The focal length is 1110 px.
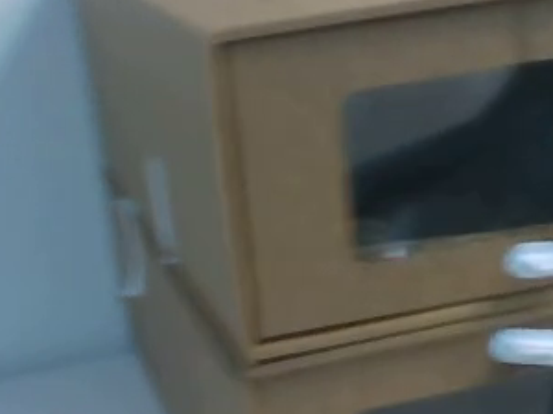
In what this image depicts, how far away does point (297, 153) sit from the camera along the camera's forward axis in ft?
1.199

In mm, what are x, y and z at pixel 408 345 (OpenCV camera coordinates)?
(46, 48, 393)

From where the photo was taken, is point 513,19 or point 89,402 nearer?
point 513,19

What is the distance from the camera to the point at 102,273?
64.9 cm

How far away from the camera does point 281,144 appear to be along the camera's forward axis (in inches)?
14.29

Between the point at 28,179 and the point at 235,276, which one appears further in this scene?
the point at 28,179

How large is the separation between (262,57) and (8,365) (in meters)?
0.361

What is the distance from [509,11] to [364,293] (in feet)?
0.344

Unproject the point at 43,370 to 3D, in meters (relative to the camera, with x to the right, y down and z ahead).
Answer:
(-0.137, 0.097, 0.648)

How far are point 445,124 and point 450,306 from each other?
6.4 cm

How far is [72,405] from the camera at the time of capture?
59.8 cm

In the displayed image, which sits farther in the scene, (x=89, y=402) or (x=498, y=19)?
(x=89, y=402)

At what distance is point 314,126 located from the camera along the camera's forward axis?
365 millimetres

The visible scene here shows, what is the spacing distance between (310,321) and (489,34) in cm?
11.2

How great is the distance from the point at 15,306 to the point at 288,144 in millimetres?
327

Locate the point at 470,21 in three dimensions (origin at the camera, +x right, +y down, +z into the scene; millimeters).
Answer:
(62, -60, 368)

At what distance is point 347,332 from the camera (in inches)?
15.31

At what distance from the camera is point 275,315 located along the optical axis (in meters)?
0.381

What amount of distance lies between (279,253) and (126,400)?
9.99 inches

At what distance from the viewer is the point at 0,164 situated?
0.612 meters

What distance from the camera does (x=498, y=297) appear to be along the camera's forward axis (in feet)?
1.312
